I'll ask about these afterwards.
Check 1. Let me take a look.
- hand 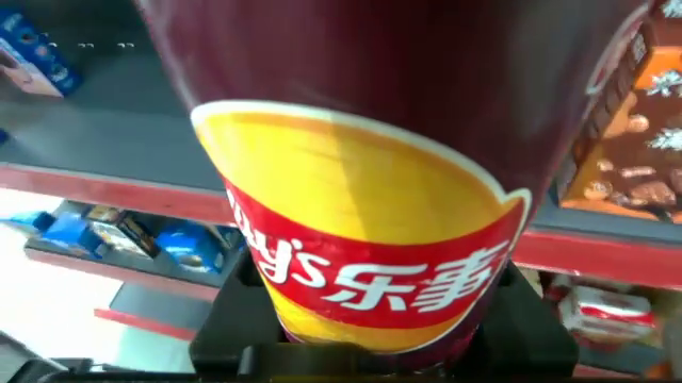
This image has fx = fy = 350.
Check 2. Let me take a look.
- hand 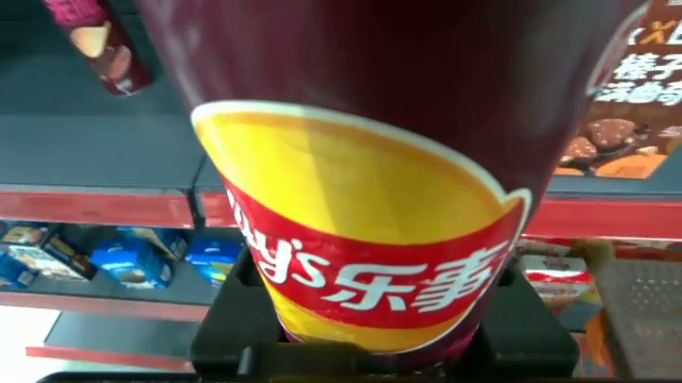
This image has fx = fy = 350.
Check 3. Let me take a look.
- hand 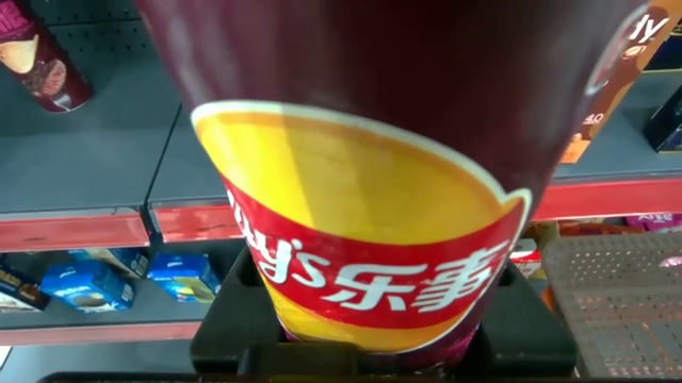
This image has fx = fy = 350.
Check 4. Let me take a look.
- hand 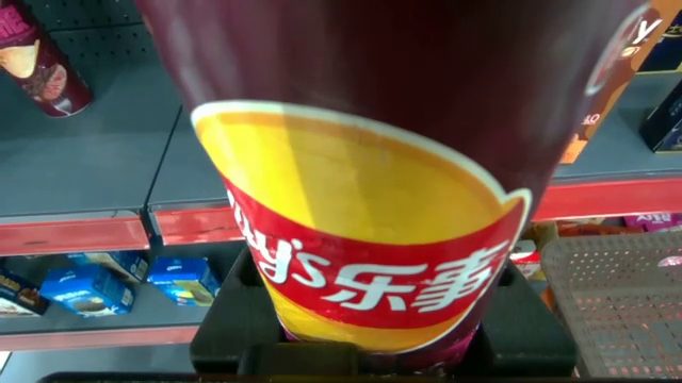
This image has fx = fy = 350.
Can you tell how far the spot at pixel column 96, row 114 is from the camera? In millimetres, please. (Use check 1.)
577 millimeters
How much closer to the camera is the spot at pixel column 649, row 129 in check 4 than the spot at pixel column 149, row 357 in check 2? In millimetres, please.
693 millimeters
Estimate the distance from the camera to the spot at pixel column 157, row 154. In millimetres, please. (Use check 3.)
422 millimeters
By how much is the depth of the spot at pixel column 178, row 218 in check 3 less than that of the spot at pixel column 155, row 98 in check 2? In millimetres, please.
113 millimeters
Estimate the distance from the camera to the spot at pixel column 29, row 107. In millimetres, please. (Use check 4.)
504 millimeters
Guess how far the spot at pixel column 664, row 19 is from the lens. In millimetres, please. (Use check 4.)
243 millimeters
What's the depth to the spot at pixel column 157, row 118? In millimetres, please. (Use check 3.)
459 millimeters
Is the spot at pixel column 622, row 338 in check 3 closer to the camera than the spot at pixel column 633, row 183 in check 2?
no
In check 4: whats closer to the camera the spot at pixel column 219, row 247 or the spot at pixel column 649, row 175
the spot at pixel column 649, row 175
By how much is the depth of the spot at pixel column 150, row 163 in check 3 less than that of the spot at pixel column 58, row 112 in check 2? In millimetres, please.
93 millimeters
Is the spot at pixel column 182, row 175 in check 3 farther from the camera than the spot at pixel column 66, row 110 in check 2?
no
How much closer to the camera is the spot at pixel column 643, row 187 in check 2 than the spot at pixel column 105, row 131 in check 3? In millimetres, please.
122 millimeters
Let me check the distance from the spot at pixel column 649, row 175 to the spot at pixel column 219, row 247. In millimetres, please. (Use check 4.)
689 millimeters
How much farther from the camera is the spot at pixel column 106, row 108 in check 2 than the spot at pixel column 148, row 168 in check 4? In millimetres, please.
83 millimeters
